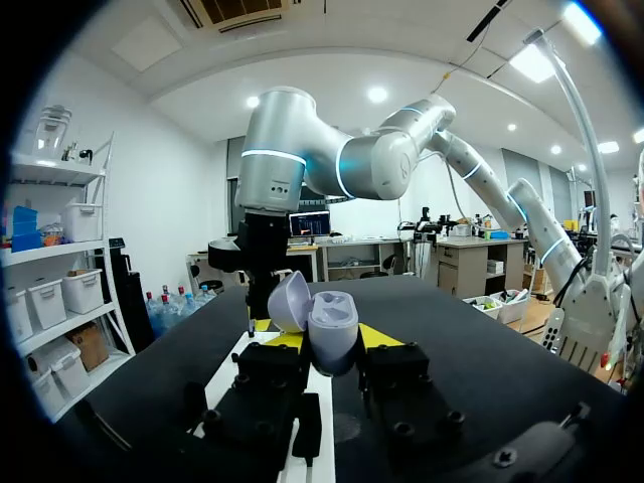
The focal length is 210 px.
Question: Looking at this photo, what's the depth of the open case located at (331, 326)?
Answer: ~0.10 m

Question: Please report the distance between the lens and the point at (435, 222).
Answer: ~1.94 m

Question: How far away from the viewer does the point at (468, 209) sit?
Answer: ~2.90 m

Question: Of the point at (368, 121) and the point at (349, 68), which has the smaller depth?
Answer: The point at (349, 68)

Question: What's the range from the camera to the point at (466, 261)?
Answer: ~1.60 m

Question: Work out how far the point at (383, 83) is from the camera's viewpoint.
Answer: ~1.76 m

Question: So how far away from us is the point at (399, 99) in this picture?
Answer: ~2.06 m

